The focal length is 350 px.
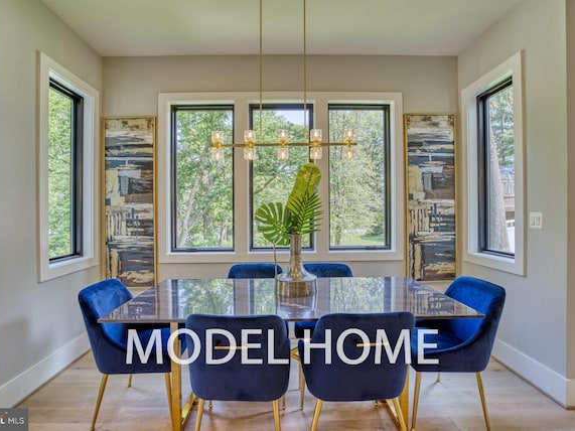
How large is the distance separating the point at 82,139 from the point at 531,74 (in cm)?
367

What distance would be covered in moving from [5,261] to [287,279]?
1.77m

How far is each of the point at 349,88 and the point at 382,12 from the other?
2.49 feet

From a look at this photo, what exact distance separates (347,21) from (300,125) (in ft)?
3.27

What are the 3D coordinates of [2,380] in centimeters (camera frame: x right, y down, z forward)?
(-175, 101, 210)

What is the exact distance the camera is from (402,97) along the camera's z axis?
3366 millimetres

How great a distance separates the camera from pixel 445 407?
2235mm

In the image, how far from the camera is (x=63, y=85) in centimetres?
283

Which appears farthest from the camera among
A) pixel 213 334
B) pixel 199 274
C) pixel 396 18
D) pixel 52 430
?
pixel 199 274

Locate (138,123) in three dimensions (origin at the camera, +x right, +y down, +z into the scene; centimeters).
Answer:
(-142, -88, 328)

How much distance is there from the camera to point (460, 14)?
2740 mm

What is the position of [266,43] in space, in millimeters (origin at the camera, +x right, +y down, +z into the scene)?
(-191, -1541, 3112)

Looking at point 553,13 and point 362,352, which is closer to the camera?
point 362,352

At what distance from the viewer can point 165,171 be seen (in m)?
3.30

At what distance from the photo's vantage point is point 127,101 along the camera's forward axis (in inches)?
130

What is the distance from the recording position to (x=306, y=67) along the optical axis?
132 inches

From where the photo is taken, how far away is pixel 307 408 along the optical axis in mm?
2210

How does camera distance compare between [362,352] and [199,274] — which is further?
[199,274]

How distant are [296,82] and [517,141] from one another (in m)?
1.91

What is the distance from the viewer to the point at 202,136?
3.45 meters

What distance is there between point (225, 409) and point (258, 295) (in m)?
0.78

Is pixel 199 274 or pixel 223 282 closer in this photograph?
pixel 223 282

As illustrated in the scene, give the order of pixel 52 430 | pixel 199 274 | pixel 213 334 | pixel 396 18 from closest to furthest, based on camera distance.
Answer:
pixel 213 334 → pixel 52 430 → pixel 396 18 → pixel 199 274
